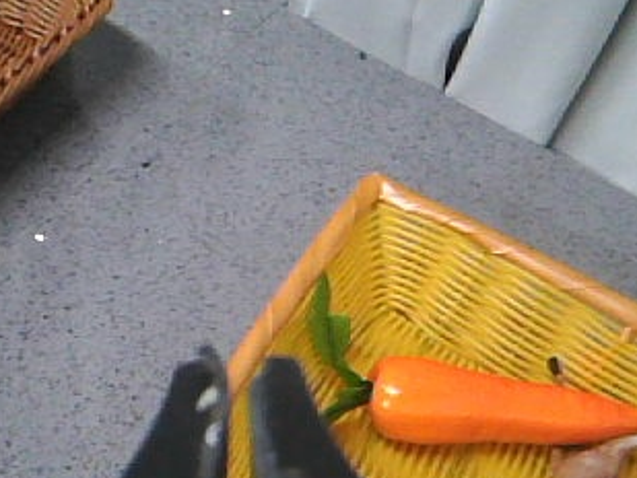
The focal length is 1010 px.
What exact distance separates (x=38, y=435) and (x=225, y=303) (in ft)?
0.41

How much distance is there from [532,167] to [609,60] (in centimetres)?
8.2

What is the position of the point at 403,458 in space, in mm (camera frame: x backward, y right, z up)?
(-514, 41, -107)

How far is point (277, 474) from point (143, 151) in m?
0.54

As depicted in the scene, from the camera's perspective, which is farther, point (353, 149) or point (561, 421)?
point (353, 149)

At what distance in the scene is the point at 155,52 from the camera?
0.67 metres

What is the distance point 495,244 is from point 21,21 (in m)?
0.33

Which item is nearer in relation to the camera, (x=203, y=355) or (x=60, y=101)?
(x=203, y=355)

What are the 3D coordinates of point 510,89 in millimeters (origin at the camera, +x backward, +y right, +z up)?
(-668, 125, 98)

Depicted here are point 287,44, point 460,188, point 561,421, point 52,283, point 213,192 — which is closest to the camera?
point 561,421

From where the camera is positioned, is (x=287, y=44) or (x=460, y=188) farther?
(x=287, y=44)

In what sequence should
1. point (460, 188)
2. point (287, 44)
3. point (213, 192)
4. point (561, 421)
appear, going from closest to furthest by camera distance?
point (561, 421) < point (213, 192) < point (460, 188) < point (287, 44)

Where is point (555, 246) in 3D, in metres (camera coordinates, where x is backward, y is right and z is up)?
(-0.632, 0.143, -0.004)

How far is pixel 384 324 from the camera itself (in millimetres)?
556

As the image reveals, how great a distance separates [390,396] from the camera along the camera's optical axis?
493 mm

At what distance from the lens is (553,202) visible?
2.154 feet

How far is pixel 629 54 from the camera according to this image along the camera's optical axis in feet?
2.08

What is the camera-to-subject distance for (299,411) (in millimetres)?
98

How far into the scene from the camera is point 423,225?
542mm

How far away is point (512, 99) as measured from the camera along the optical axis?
2.210 feet

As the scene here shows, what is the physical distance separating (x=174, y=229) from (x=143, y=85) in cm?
11.9

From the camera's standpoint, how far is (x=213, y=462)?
3.51 inches

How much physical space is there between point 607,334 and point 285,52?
0.29 metres
